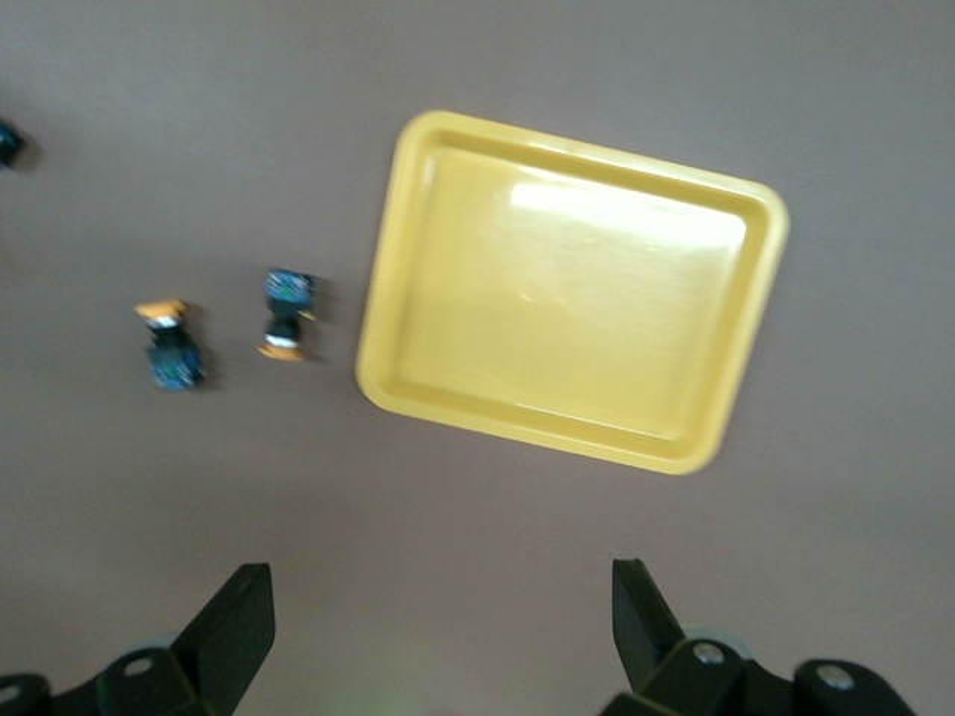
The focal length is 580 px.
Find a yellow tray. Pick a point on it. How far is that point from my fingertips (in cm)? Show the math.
Where the fingertips would meet: pixel (442, 570), depth ≈ 16.4 cm
Yellow tray: pixel (569, 294), depth ≈ 52.6 cm
Forward = object depth - fingertip depth = 52.6 - 16.4 = 36.2 cm
Right of the fingertips ≈ 9.1 cm
Down from the fingertips ≈ -12.0 cm
Distance = sqrt(forward^2 + right^2 + down^2) = sqrt(36.2^2 + 9.1^2 + (-12.0)^2) = 39.2 cm
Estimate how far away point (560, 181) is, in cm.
50.6
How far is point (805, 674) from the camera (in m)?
0.096
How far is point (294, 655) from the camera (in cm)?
62.3
